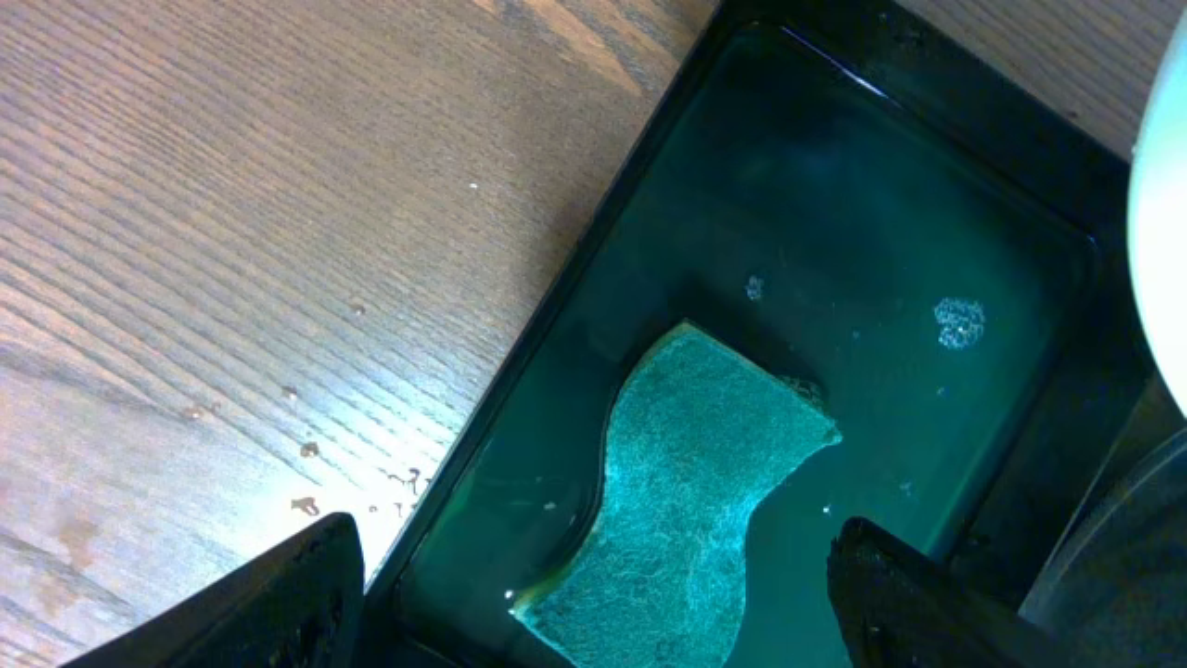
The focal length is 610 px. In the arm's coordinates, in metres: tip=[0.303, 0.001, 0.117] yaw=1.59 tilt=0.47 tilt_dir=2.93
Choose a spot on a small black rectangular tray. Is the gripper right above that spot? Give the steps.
Small black rectangular tray: at (555, 353)
Spot straight below the gripper: (556, 425)
Offset right in the image ≈ -0.001 m
Offset up in the image ≈ 0.026 m
Image right, in the arm's axes = (cos(yaw), sin(yaw)) = (cos(1.59), sin(1.59)) = (-0.019, 1.000)
Image up, in the arm's axes = (-sin(yaw), cos(yaw)) = (-1.000, -0.019)
Move = offset right × image right + offset up × image up = -0.001 × (-0.019, 1.000) + 0.026 × (-1.000, -0.019) = (-0.026, -0.001) m
Target = tip + move = (0.303, 0.001) + (-0.026, -0.001) = (0.277, 0.000) m
Distance to move = √((-0.026)² + (-0.001)²) = 0.026 m
Lined up (within 0.02 m)? 0.026 ≥ 0.02, so no
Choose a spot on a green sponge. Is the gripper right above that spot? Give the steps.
Green sponge: at (687, 492)
Spot straight below the gripper: (556, 425)
Offset right in the image ≈ 0.043 m
Offset up in the image ≈ -0.019 m
Image right, in the arm's axes = (cos(yaw), sin(yaw)) = (cos(1.59), sin(1.59)) = (-0.019, 1.000)
Image up, in the arm's axes = (-sin(yaw), cos(yaw)) = (-1.000, -0.019)
Move = offset right × image right + offset up × image up = 0.043 × (-0.019, 1.000) + (-0.019) × (-1.000, -0.019) = (0.018, 0.043) m
Target = tip + move = (0.303, 0.001) + (0.018, 0.043) = (0.321, 0.044) m
Distance to move = √(0.018² + 0.043²) = 0.047 m
Lined up (within 0.02 m)? 0.047 ≥ 0.02, so no
